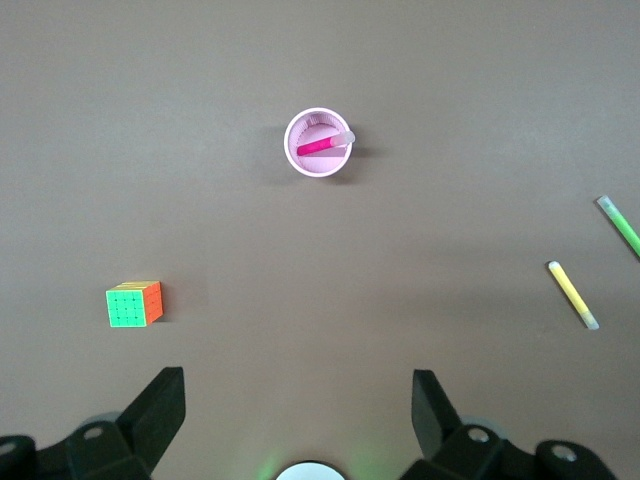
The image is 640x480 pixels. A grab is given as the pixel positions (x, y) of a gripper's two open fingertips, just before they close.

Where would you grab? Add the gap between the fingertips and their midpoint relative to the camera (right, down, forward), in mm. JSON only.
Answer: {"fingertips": [[131, 276], [139, 328]], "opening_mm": 89, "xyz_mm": [-307, 96, 633]}

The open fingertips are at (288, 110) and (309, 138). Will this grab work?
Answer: Yes

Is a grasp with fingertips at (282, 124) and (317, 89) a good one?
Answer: No

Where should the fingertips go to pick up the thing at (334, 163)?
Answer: [[307, 140], [357, 162]]

